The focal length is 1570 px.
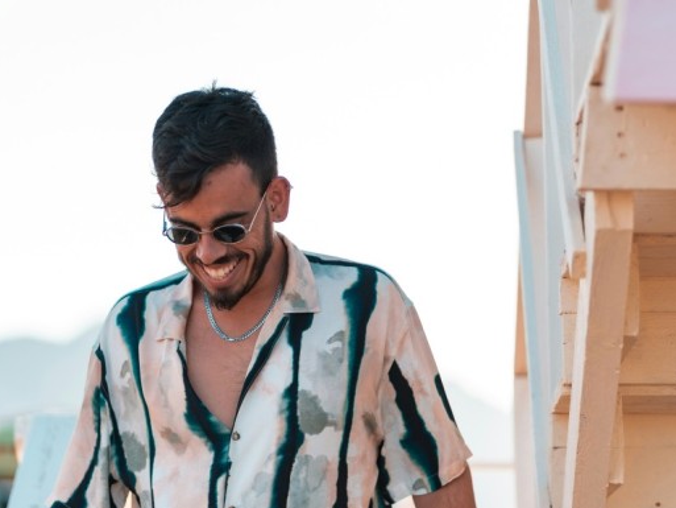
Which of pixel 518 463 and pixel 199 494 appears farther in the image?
pixel 518 463

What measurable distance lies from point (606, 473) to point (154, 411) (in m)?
0.92

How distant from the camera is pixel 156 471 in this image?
3.09 m

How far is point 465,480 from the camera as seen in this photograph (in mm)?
3167

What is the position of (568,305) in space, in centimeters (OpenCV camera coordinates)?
(50, 11, 343)

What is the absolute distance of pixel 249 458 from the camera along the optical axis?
300cm

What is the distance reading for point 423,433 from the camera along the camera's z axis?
10.3 ft

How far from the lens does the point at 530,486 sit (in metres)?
5.37

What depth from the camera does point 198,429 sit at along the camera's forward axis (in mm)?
3059

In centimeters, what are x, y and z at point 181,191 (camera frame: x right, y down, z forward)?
(-30, -12, 299)

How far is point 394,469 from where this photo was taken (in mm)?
3144

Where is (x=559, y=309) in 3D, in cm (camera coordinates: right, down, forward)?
(49, 12, 349)

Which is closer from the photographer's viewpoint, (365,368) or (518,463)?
(365,368)

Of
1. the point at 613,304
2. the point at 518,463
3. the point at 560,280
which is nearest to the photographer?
the point at 613,304

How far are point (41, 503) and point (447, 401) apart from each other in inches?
50.2

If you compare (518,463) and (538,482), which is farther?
(518,463)

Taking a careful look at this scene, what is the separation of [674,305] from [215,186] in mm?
1035

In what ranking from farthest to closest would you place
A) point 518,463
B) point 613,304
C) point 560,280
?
point 518,463
point 560,280
point 613,304

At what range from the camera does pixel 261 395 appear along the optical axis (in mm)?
3060

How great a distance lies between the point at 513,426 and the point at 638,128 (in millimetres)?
3139

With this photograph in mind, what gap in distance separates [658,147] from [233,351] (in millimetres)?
1064

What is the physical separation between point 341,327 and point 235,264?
0.25 metres

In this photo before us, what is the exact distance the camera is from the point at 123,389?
3220 millimetres
